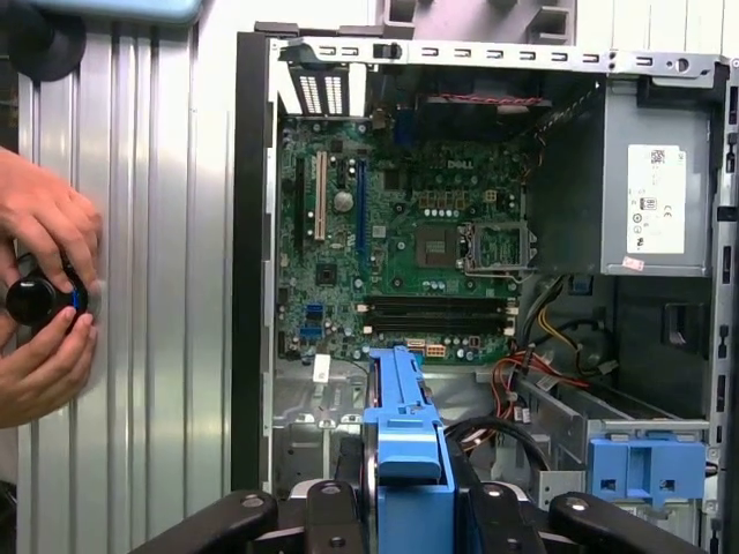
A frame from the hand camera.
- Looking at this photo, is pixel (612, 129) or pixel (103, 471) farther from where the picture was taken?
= pixel (103, 471)
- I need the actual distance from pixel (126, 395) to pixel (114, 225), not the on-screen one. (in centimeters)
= 17.8
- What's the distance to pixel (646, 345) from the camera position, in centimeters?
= 42.4
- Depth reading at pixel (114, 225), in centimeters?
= 47.1
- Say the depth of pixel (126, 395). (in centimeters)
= 47.6
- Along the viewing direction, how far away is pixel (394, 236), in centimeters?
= 46.2
